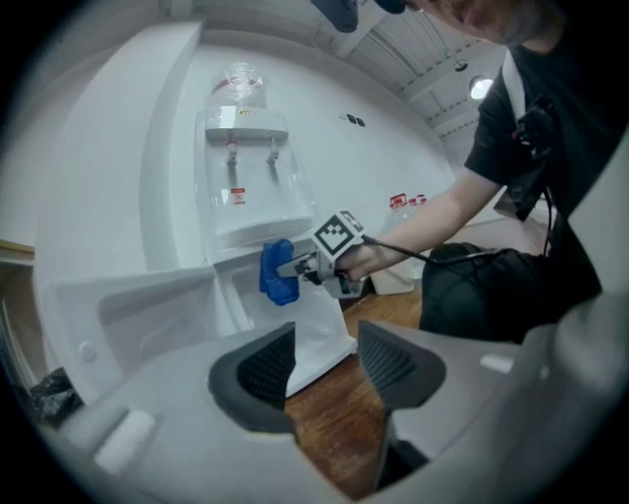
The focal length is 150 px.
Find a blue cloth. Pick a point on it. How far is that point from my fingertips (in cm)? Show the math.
Where the fingertips would meet: at (330, 318), depth ≈ 11.0 cm
Blue cloth: at (282, 291), depth ≈ 31.8 cm
Ahead = object depth − fingertip depth = 31.8 − 11.0 = 20.8 cm
Right of the fingertips ≈ -9.3 cm
Down from the fingertips ≈ 3.9 cm
Total distance = √(ahead² + right² + down²) = √(20.8² + (-9.3)² + 3.9²) = 23.1 cm
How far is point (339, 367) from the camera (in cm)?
37.7
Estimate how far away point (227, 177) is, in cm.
31.9
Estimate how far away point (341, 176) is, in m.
0.890
